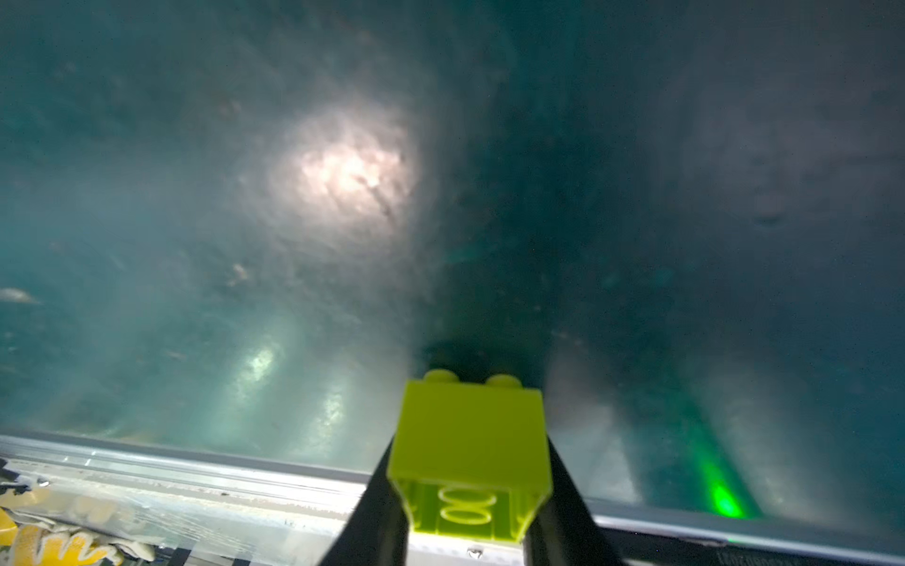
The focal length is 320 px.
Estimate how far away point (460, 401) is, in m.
0.072
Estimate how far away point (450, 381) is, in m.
0.078
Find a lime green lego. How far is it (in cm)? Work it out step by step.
Position in the image: (469, 476)
Endpoints: (392, 448), (549, 462)
Span in the image = sqrt((549 - 392)**2 + (462 - 448)**2) = 158 px
Physical span ~ 3.2 cm
Depth = focal length * physical span / span in the image = 320 * 3.2 / 158 = 6.5 cm
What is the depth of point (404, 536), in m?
0.077
